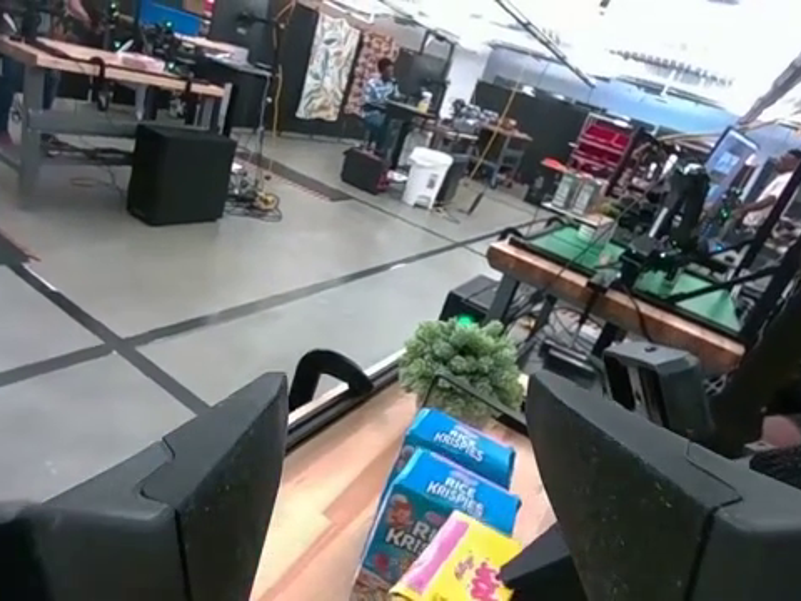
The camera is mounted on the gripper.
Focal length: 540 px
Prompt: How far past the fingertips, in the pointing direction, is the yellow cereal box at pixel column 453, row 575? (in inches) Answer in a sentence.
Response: Moving straight along its axis, the tool tip reaches the level of the yellow cereal box at pixel column 453, row 575 after 4.3 in.

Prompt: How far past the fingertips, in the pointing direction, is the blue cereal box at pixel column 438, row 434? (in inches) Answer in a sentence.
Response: Moving straight along its axis, the tool tip reaches the level of the blue cereal box at pixel column 438, row 434 after 8.6 in.

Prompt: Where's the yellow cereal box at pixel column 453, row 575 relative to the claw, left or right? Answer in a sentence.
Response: Aligning the TCP with the yellow cereal box at pixel column 453, row 575 requires a shift to the right.

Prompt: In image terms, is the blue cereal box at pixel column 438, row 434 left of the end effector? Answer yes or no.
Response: No

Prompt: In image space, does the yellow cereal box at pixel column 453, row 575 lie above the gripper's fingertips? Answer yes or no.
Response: No.

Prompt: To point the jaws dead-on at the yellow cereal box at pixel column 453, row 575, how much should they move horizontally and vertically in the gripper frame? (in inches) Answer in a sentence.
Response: It's 1.3 in right and 6.4 in down in the gripper's frame.

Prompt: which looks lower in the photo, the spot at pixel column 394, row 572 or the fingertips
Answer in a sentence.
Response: In the photo, the spot at pixel column 394, row 572 appears lower than the fingertips.

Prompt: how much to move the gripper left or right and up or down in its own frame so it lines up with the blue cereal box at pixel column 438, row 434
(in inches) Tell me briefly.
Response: It's 1.5 in right and 6.0 in down.

